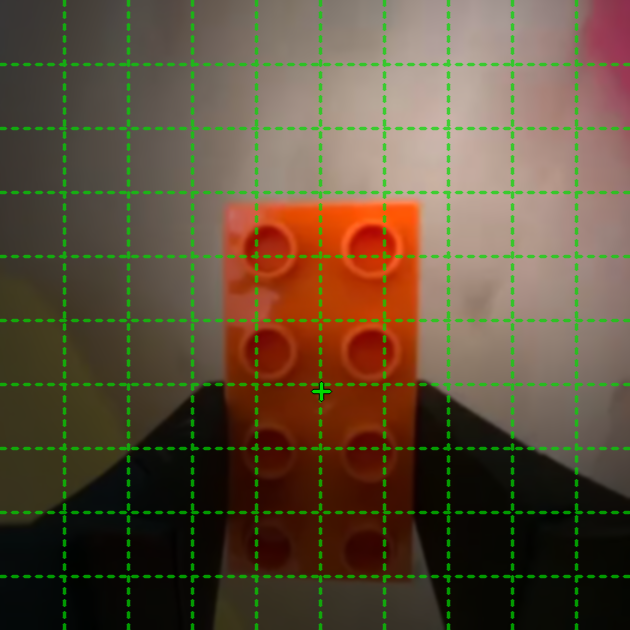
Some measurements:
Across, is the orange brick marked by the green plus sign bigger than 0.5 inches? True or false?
true
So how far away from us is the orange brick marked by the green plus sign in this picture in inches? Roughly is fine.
4 inches
